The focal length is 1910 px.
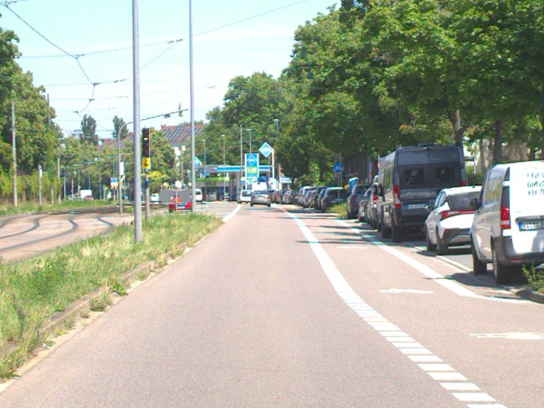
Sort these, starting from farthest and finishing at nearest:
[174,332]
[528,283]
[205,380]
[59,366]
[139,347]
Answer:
[528,283] → [174,332] → [139,347] → [59,366] → [205,380]

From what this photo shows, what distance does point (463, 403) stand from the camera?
532 inches

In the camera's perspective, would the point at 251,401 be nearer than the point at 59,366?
Yes

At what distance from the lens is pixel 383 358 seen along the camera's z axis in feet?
54.7

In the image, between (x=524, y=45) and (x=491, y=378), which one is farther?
(x=524, y=45)

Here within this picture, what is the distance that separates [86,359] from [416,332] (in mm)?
4467

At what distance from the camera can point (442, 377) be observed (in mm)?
15211

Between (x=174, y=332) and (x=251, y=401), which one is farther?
(x=174, y=332)

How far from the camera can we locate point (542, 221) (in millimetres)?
29111

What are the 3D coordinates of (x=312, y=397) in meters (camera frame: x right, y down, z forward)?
(0.29, 1.38, 13.72)

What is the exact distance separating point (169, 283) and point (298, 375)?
1303cm

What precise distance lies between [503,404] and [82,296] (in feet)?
30.9

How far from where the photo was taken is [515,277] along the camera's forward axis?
98.5 ft

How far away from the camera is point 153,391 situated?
13964 millimetres

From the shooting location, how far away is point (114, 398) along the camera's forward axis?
13480mm

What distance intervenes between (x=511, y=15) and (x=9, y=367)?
33.5 meters

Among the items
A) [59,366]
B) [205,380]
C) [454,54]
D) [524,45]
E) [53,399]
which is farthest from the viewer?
[454,54]

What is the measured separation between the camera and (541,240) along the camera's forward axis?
29.3 metres

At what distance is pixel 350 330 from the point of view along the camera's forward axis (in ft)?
65.0

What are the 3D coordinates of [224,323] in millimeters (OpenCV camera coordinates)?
(-509, 1278, 20653)

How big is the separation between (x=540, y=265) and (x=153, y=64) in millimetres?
14577

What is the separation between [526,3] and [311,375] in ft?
107

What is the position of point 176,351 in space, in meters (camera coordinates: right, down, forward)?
(-0.86, 1.32, 17.17)
